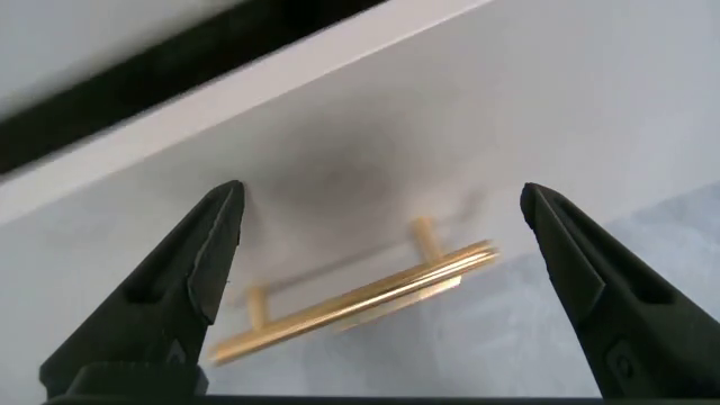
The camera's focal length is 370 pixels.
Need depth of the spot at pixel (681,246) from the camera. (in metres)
0.573 m
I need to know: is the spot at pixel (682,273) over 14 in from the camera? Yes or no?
Yes
